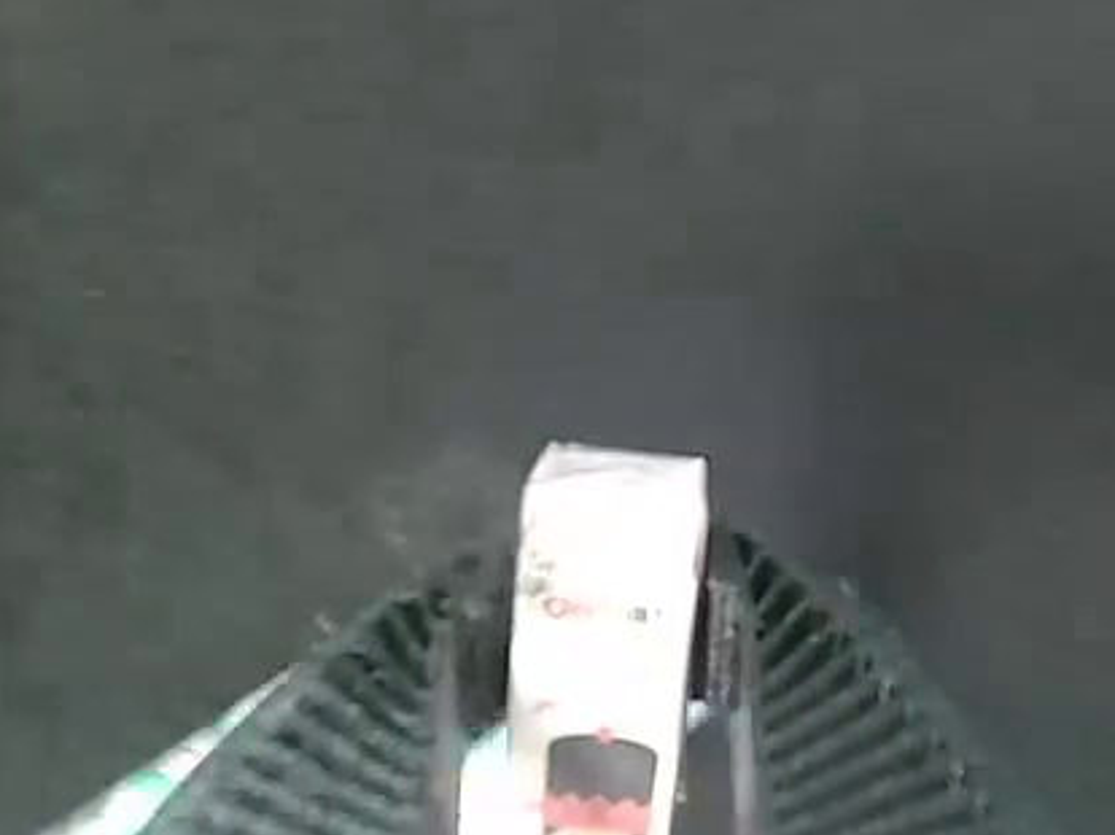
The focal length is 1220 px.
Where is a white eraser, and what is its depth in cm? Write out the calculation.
Pixel: (601, 709)
Edges: (506, 754), (678, 770)
Span in the image = √((678 − 506)² + (770 − 754)²) = 173 px
True span ≈ 1.6 cm
Distance = focal length × true span / span in the image = 1220 × 1.6 / 173 = 11.3 cm
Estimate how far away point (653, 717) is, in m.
0.12
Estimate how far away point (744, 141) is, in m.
0.17
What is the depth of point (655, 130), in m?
0.17
